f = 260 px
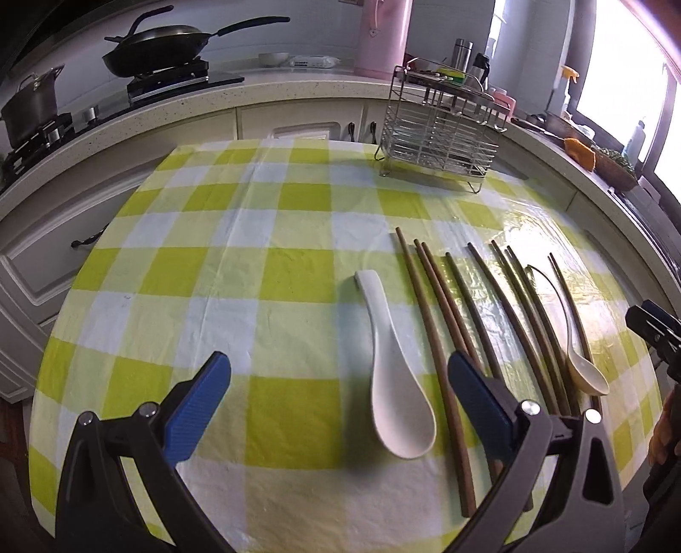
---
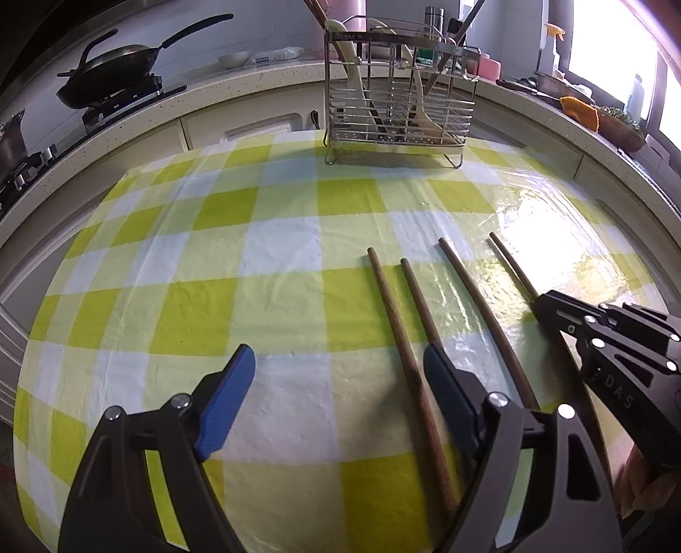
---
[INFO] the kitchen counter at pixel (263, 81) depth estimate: 0.35 m
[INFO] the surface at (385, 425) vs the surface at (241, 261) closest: the surface at (385, 425)
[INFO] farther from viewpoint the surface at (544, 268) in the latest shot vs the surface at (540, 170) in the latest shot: the surface at (540, 170) in the latest shot
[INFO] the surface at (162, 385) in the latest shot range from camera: 0.12 m
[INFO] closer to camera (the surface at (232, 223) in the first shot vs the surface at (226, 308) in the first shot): the surface at (226, 308) in the first shot
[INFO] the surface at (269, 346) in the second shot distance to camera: 0.14 m
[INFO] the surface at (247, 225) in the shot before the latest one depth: 0.24 m
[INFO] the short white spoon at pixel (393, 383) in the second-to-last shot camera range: 0.15 m
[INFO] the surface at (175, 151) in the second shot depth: 0.36 m
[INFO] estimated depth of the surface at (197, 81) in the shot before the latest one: 0.42 m
